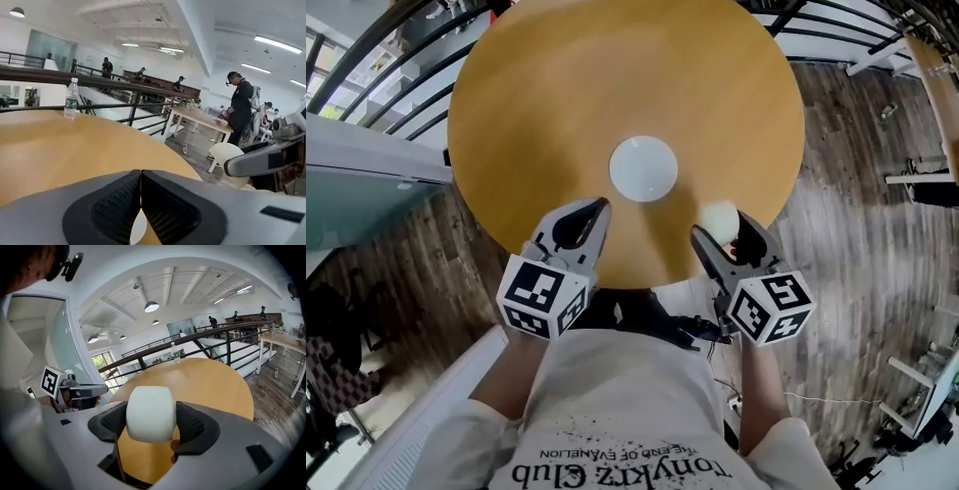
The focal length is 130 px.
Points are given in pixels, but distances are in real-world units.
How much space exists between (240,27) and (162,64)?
11.171 ft

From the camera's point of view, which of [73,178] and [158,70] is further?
[158,70]

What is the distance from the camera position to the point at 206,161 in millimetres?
2439

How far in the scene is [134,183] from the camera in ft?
0.312

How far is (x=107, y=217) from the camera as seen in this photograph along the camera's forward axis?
0.220ft

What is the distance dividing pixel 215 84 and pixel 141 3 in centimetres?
420.4

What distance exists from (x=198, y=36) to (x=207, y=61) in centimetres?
174.0

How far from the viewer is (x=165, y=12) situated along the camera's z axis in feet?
10.900

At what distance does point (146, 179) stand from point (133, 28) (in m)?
6.283

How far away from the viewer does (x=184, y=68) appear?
5509 millimetres

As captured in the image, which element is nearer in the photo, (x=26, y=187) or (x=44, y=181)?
(x=26, y=187)

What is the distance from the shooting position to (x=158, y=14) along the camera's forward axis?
353.5cm

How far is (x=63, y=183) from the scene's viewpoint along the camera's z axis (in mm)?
320

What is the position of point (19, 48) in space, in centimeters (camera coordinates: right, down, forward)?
(-488.8, -256.6, 309.9)

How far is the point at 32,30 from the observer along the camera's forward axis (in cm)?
318.0

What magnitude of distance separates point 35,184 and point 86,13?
6388mm

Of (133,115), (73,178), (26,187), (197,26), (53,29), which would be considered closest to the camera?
(26,187)

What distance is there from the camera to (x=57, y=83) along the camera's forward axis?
0.664 meters

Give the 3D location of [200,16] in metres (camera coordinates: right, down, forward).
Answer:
(0.971, -2.019, 2.104)

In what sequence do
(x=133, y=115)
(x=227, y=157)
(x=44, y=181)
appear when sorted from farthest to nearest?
(x=133, y=115)
(x=44, y=181)
(x=227, y=157)

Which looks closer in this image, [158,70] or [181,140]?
[181,140]

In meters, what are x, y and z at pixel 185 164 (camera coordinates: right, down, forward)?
(0.157, 0.200, 0.643)

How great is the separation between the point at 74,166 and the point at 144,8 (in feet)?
15.948
